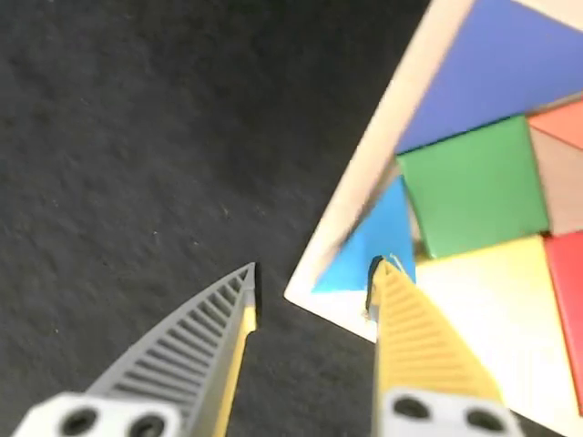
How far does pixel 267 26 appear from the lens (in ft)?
0.407

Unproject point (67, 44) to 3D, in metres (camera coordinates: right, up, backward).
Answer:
(-0.070, 0.055, -0.135)

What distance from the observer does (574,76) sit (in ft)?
0.368

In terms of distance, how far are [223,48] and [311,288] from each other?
0.274 feet

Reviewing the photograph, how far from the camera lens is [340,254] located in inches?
5.47

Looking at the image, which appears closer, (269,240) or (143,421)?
(143,421)

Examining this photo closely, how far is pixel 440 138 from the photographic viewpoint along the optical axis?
124 millimetres

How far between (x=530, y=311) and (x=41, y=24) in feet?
0.600

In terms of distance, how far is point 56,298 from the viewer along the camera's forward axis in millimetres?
168

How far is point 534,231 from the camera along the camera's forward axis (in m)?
0.125

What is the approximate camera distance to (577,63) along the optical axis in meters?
0.111

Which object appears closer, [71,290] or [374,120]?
[374,120]

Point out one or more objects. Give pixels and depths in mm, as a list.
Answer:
- light-blue triangle (374, 242): 135 mm

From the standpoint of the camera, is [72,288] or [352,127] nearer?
[352,127]

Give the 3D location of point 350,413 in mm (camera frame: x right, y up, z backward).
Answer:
(26, -76, -158)

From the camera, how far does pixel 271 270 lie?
5.79 inches

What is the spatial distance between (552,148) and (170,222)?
0.123m

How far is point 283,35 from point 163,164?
0.058 meters
